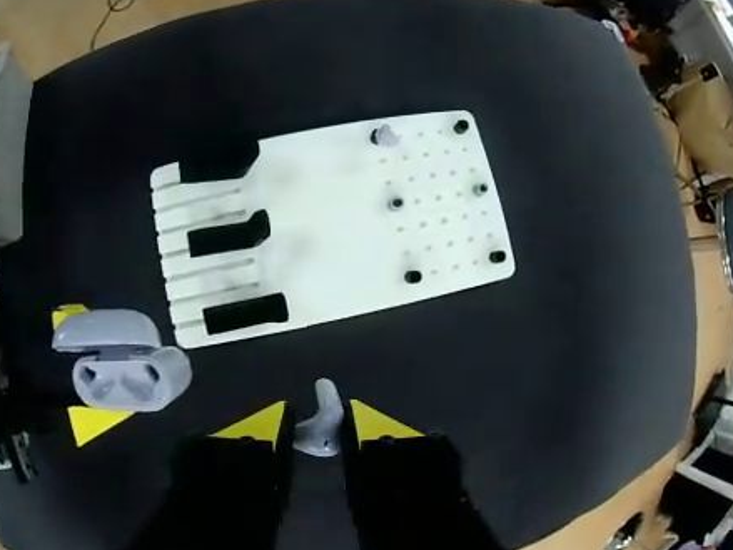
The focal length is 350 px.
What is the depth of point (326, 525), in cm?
27.9
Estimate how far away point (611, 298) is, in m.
0.293
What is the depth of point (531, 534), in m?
0.285
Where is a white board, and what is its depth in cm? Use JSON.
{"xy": [368, 214], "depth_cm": 27.9}
